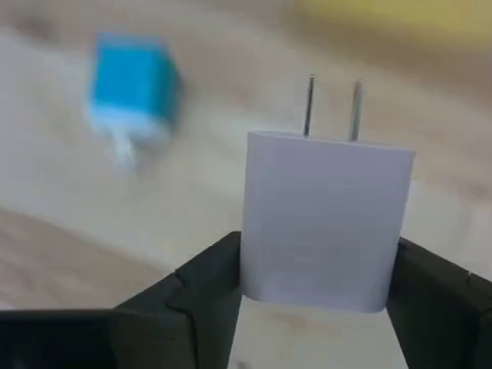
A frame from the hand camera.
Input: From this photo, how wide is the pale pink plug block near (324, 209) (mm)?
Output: 40
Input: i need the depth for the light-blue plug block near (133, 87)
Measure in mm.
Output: 147
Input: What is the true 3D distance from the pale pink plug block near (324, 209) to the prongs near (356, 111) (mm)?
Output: 113
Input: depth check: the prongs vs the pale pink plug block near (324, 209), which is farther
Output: prongs
